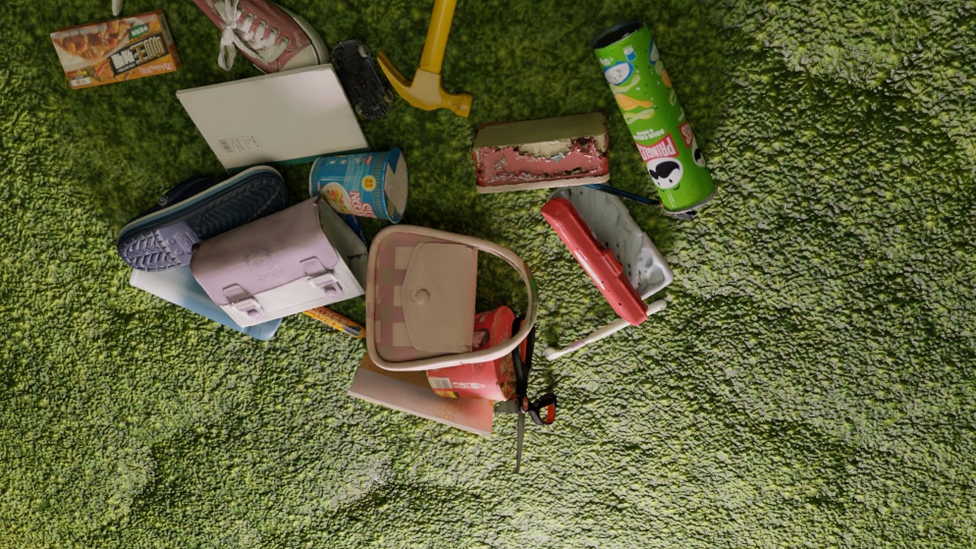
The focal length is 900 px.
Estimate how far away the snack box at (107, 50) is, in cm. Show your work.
Endpoints: (59, 60), (173, 38)
True span ≈ 14.9 cm
Span in pixels = √((173 − 59)² + (60 − 38)²) = 116 px
Depth = focal length × true span ÷ span in pixels = 900 × 14.9 ÷ 116 = 115.6 cm
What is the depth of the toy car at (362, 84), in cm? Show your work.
Endpoints: (342, 41), (382, 116)
True span ≈ 10.8 cm
Span in pixels = √((382 − 342)² + (116 − 41)²) = 85 px
Depth = focal length × true span ÷ span in pixels = 900 × 10.8 ÷ 85 = 114.4 cm
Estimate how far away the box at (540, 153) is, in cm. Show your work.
Endpoints: (472, 159), (608, 146)
True span ≈ 17.0 cm
Span in pixels = √((608 − 472)² + (159 − 146)²) = 137 px
Depth = focal length × true span ÷ span in pixels = 900 × 17.0 ÷ 137 = 111.7 cm
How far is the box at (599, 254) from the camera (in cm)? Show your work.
Endpoints: (553, 192), (646, 316)
True span ≈ 20.5 cm
Span in pixels = √((646 − 553)² + (316 − 192)²) = 155 px
Depth = focal length × true span ÷ span in pixels = 900 × 20.5 ÷ 155 = 119.0 cm
